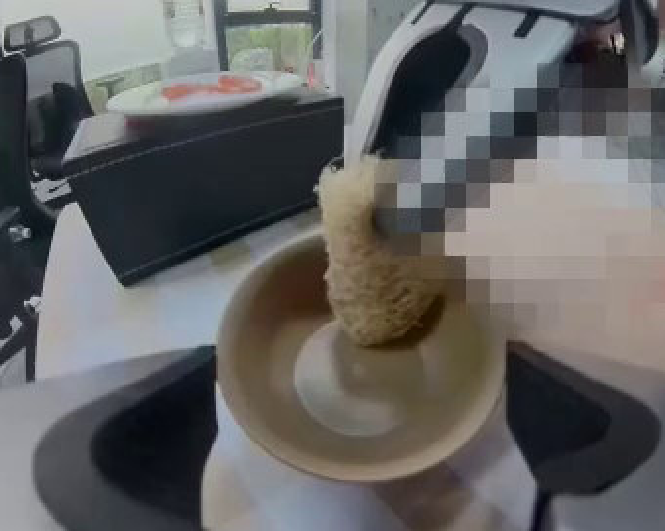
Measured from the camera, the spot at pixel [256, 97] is 17.2 cm away.
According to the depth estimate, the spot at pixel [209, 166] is 19.3 cm from the camera.
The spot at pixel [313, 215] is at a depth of 26.4 cm.
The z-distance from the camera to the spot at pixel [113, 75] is 165.7 cm.
